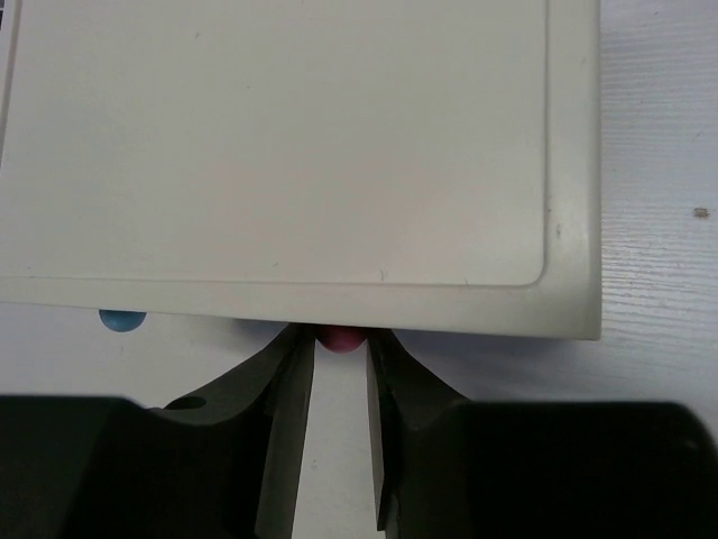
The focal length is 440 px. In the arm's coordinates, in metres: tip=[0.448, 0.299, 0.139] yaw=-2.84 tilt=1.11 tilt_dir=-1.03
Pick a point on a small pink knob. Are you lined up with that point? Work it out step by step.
Small pink knob: pixel (339, 336)
Where the gripper would land if lowered vertically: (340, 325)
Error right in the picture ≈ 0.002 m
Error up in the picture ≈ -0.005 m
Picture right, in the arm's axes = (cos(yaw), sin(yaw)) = (cos(-2.84), sin(-2.84)) = (-0.955, -0.297)
Picture up, in the arm's axes = (-sin(yaw), cos(yaw)) = (0.297, -0.955)
Move = error right × picture right + error up × picture up = 0.002 × (-0.955, -0.297) + (-0.005) × (0.297, -0.955) = (-0.003, 0.004) m
Goal = tip + move = (0.448, 0.299) + (-0.003, 0.004) = (0.445, 0.303) m
Distance to move = √((-0.003)² + 0.004²) = 0.005 m
Lined up (within 0.02 m)? 0.005 < 0.02, so yes
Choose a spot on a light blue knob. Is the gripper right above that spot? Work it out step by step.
Light blue knob: pixel (121, 320)
Where the gripper would land if lowered vertically: (340, 325)
Error right in the picture ≈ -0.105 m
Error up in the picture ≈ 0.003 m
Picture right, in the arm's axes = (cos(yaw), sin(yaw)) = (cos(-2.84), sin(-2.84)) = (-0.955, -0.297)
Picture up, in the arm's axes = (-sin(yaw), cos(yaw)) = (0.297, -0.955)
Move = error right × picture right + error up × picture up = -0.105 × (-0.955, -0.297) + 0.003 × (0.297, -0.955) = (0.101, 0.028) m
Goal = tip + move = (0.448, 0.299) + (0.101, 0.028) = (0.549, 0.327) m
Distance to move = √(0.101² + 0.028²) = 0.105 m
Lined up (within 0.02 m)? 0.105 ≥ 0.02, so no
